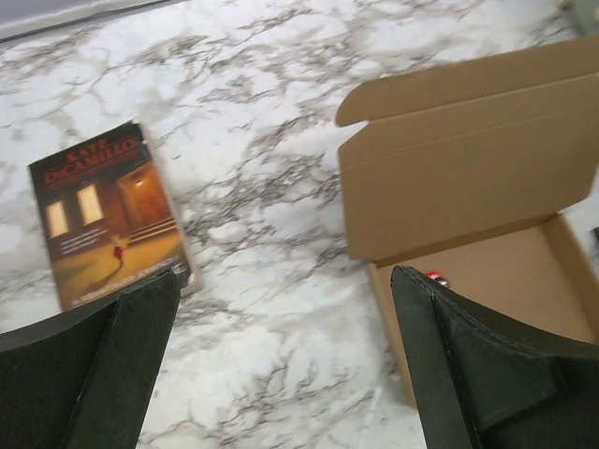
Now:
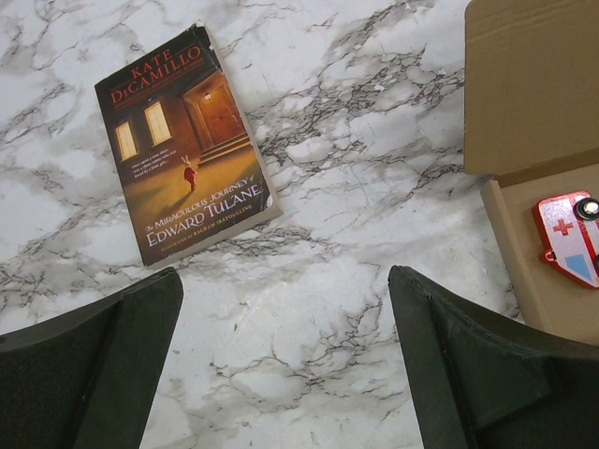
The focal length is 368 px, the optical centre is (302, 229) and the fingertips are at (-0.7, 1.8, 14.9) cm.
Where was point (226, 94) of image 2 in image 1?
[156, 182]
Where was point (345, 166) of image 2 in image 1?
[258, 247]
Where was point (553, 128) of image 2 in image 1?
[410, 226]
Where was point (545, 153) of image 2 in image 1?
[406, 244]
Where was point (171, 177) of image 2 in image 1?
[100, 254]
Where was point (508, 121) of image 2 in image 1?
[377, 221]
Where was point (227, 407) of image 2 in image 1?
out of view
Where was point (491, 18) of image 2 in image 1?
[355, 156]
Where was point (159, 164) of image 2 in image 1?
[89, 242]
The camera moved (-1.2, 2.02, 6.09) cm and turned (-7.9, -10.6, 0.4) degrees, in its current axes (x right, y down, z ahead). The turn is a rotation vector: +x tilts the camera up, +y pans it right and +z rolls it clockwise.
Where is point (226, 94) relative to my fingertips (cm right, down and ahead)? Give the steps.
Match in image 1: (156, 182)
Lens distortion: small
With the camera's turn undone = (156, 182) rotated by (7.9, 10.6, -0.4) degrees = (227, 134)
Parallax in y = 134 - 94 = 40 px
Pixels from centre = 134 - 229 = -95 px
Depth = (focal length * move down - pixels from centre * move ahead) / parallax = (368 * 2.02 - (-95) * 6.09) / 40 = (743.36 - (-578.55)) / 40 = 1321.91 / 40 = 33.0 cm
Right of the camera = (x - centre x) * depth / focal length = (226 - 302) * 33.0 / 368 = -6.8 cm
Down from the camera = (y - centre y) * depth / focal length = (94 - 229) * 33.0 / 368 = -12.1 cm
From the fingertips = (right, down, depth) - fingertips = (-6.8, -12.1, 33.0) - (-0.7, 1.8, 14.9) = (-6.1, -13.9, 18.1) cm
Between the fingers? no
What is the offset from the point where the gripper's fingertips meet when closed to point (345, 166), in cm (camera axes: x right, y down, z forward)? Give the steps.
Match in image 1: (258, 247)
Lens distortion: small
With the camera's turn undone = (258, 247) rotated by (7.9, 10.6, -0.4) degrees = (326, 196)
Parallax in y = 196 - 166 = 30 px
Pixels from centre = 196 - 229 = -33 px
Depth = (focal length * move down - pixels from centre * move ahead) / parallax = (368 * 2.02 - (-33) * 6.09) / 30 = (743.36 - (-200.97)) / 30 = 944.33 / 30 = 31.5 cm
Right of the camera = (x - centre x) * depth / focal length = (345 - 302) * 31.5 / 368 = 3.7 cm
Down from the camera = (y - centre y) * depth / focal length = (166 - 229) * 31.5 / 368 = -5.4 cm
From the fingertips = (right, down, depth) - fingertips = (3.7, -5.4, 31.5) - (-0.7, 1.8, 14.9) = (4.4, -7.2, 16.6) cm
Between the fingers? no
